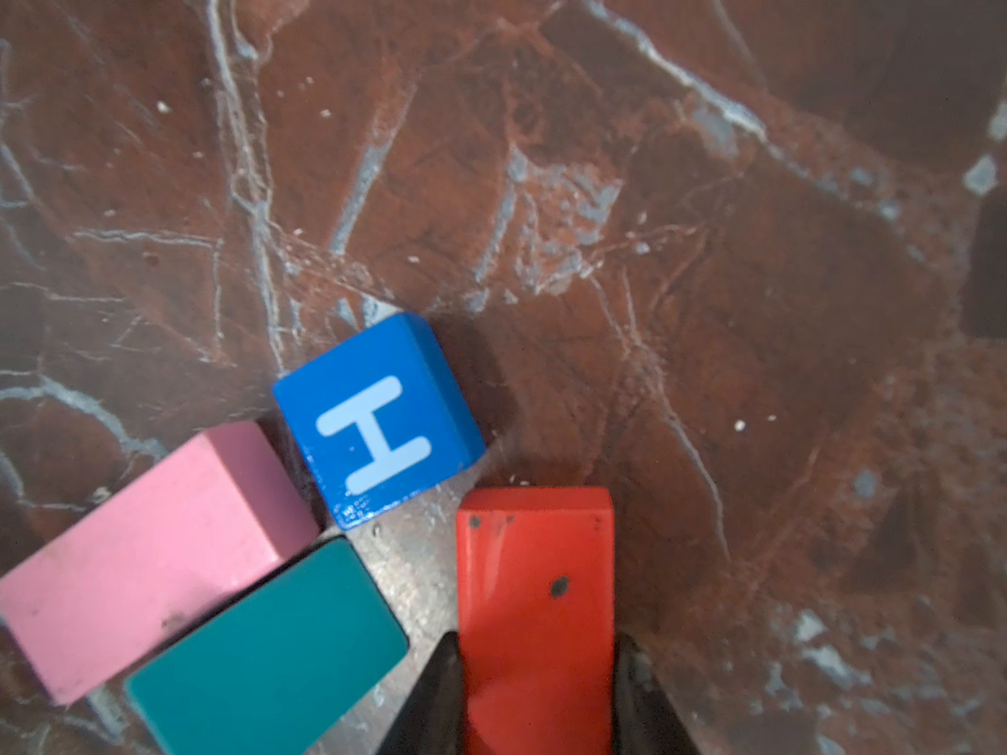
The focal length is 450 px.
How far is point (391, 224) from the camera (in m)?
0.10
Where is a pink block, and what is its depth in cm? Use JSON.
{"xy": [147, 554], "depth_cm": 8.9}
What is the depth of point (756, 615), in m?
0.10
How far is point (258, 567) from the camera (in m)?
0.09
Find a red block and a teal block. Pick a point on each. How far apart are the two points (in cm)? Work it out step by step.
Red block: at (535, 588), depth ≈ 8.2 cm
Teal block: at (271, 664), depth ≈ 8.6 cm
Offset in the image plane ≈ 5.3 cm
Depth offset = 8.6 − 8.2 = 0.4 cm
Total distance = √(offset in the image plane² + depth offset²) = √(5.3² + 0.4²) = 5.3 cm
